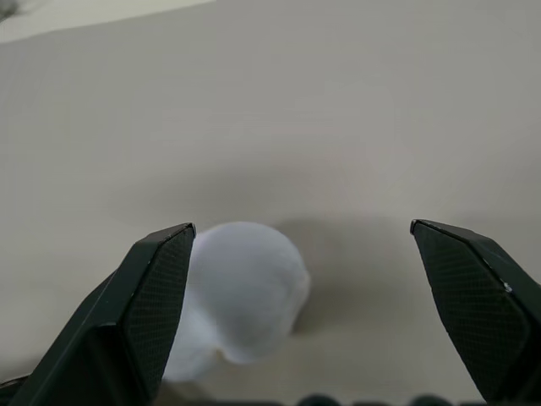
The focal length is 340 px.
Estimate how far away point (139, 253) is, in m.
0.075
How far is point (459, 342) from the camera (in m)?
0.079
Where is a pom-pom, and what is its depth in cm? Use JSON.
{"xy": [240, 292], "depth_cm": 10.4}
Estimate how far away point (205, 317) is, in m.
0.105
